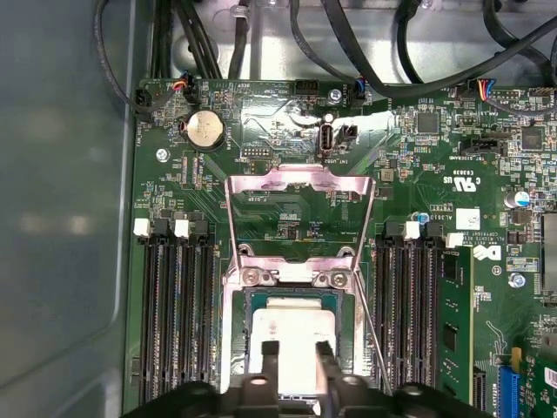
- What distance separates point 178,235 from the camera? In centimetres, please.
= 17.2
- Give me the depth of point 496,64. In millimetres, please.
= 179
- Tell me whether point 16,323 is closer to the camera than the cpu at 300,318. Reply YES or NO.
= YES
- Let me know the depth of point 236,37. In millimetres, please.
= 209
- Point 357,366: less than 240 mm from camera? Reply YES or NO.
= YES
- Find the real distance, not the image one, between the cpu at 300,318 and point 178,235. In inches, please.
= 3.0
